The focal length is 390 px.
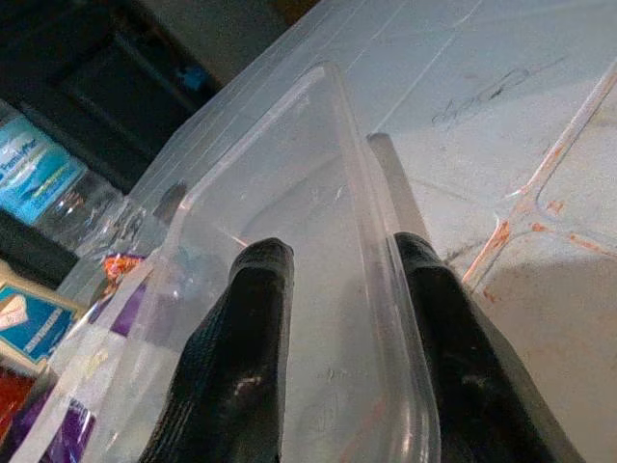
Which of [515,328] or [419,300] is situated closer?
[419,300]

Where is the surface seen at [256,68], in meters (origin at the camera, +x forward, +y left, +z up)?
(0.667, 0.088, 0.269)

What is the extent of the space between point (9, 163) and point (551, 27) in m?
0.33

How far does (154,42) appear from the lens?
0.94 metres

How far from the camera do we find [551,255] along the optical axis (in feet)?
0.33

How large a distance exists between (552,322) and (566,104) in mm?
79

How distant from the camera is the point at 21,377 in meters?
0.26

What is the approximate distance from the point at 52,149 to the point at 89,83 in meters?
0.65

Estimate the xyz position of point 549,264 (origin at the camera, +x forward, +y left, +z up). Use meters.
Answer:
(0.100, -0.062, -0.010)

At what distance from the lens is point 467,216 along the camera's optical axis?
129 millimetres

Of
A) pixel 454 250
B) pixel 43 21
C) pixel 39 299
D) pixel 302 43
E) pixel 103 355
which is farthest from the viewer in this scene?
pixel 43 21

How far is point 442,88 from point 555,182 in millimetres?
91

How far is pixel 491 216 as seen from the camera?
122 millimetres

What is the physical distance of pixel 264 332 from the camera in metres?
0.07

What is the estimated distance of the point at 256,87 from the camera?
557mm

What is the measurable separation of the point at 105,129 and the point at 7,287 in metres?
0.62

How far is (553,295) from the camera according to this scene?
0.09 meters

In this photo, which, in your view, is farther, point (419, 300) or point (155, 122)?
point (155, 122)

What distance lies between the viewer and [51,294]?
315 mm

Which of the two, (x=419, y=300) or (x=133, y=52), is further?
(x=133, y=52)

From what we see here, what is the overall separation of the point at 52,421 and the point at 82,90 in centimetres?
82.1

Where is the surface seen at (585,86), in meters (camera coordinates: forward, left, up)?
(0.128, -0.091, 0.046)

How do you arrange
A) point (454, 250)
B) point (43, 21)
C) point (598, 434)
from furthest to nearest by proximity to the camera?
point (43, 21) > point (454, 250) > point (598, 434)
